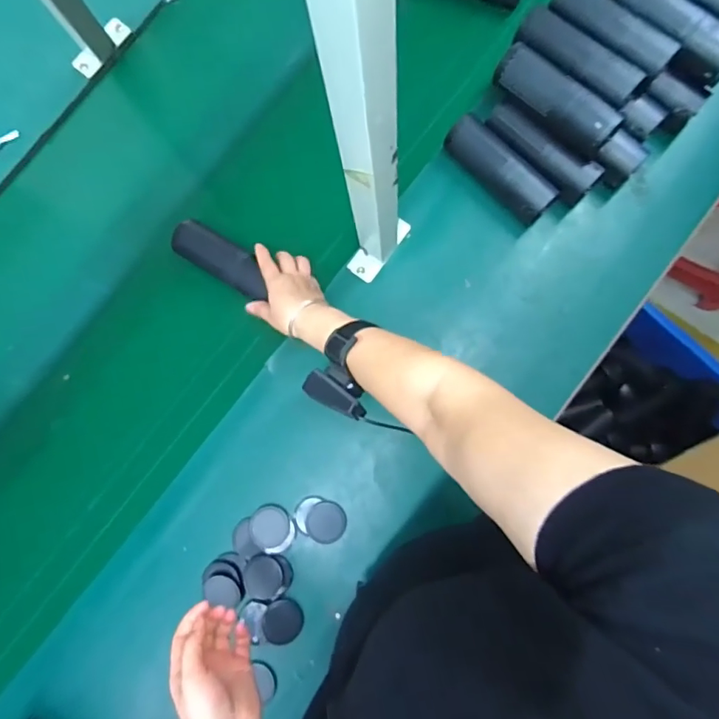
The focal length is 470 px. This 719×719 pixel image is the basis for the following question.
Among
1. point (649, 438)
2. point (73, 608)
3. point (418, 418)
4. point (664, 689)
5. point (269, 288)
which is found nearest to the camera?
point (664, 689)

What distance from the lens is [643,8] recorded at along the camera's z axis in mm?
582

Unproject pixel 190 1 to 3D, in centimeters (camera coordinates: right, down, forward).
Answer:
(-27.6, -58.7, 77.5)

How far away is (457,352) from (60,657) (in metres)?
0.665

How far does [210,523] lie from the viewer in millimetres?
651

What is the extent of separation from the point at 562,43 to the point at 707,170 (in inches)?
10.88

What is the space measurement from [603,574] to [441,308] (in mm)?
465

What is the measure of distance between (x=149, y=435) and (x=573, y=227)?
0.660 m

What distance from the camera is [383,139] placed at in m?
0.391

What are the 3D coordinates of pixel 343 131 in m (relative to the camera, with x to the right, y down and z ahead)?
(-0.013, -0.186, 0.387)

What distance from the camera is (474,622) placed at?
0.811ft

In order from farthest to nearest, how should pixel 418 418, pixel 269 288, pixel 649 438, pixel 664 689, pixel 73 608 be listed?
pixel 649 438 → pixel 73 608 → pixel 269 288 → pixel 418 418 → pixel 664 689

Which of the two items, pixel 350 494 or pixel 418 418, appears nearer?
pixel 418 418

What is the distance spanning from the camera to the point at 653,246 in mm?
645

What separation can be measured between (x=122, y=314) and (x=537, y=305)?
0.586 m

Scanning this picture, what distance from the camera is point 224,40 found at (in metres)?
0.820

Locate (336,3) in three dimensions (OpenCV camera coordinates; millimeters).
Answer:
(-12, -191, 254)

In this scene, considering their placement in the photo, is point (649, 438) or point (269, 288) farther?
point (649, 438)

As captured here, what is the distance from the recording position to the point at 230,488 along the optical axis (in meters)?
0.657

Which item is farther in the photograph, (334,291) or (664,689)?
(334,291)

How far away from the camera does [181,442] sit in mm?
665

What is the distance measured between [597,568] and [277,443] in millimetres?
499

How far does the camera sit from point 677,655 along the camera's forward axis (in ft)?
0.549
